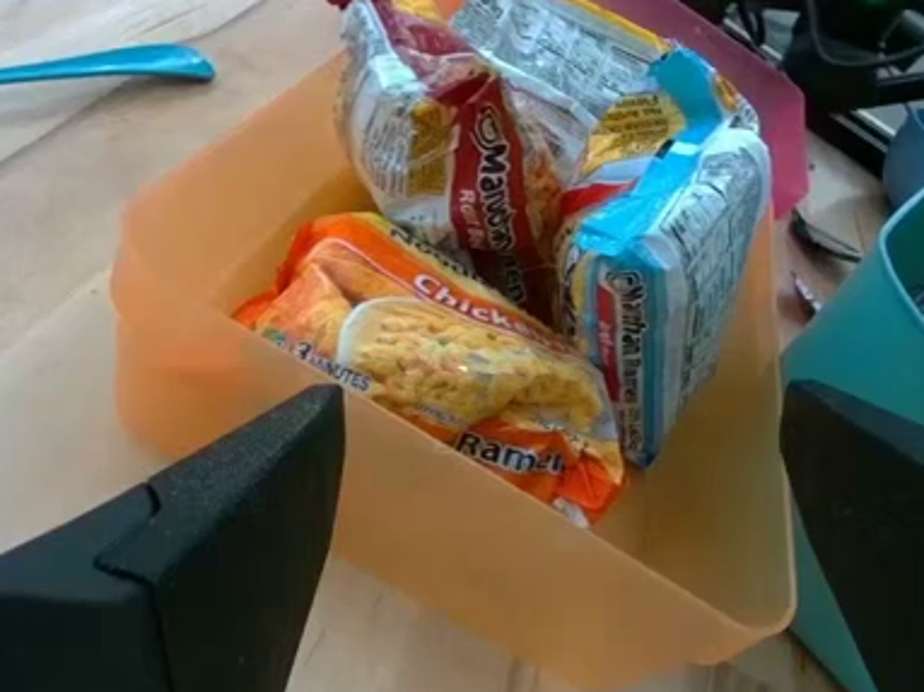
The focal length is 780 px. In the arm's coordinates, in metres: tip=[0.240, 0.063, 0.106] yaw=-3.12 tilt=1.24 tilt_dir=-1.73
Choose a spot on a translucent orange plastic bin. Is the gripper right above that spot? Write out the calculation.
Translucent orange plastic bin: pixel (442, 538)
Spot straight below the gripper: below the picture
Error right in the picture ≈ 0.022 m
Error up in the picture ≈ 0.035 m
Picture right, in the arm's axes = (cos(yaw), sin(yaw)) = (cos(-3.12), sin(-3.12)) = (-1.000, -0.022)
Picture up, in the arm's axes = (-sin(yaw), cos(yaw)) = (0.022, -1.000)
Move = error right × picture right + error up × picture up = 0.022 × (-1.000, -0.022) + 0.035 × (0.022, -1.000) = (-0.021, -0.035) m
New position = tip + move = (0.240, 0.063) + (-0.021, -0.035) = (0.219, 0.028) m
Distance to move = √((-0.021)² + (-0.035)²) = 0.041 m
Lined up (within 0.02 m)? 0.041 ≥ 0.02, so no
